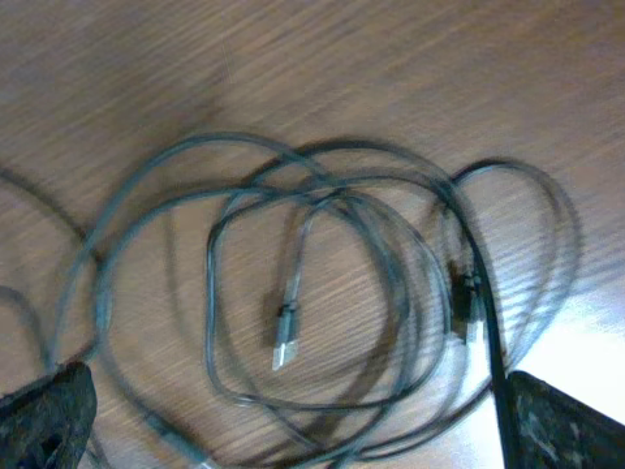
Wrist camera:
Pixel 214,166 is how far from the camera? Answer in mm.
207 mm

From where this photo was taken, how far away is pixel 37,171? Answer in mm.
205 mm

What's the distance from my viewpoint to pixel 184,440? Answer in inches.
8.8 in

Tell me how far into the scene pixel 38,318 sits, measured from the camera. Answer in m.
0.214 m

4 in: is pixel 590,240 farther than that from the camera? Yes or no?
yes

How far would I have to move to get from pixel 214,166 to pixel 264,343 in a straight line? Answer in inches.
3.7 in

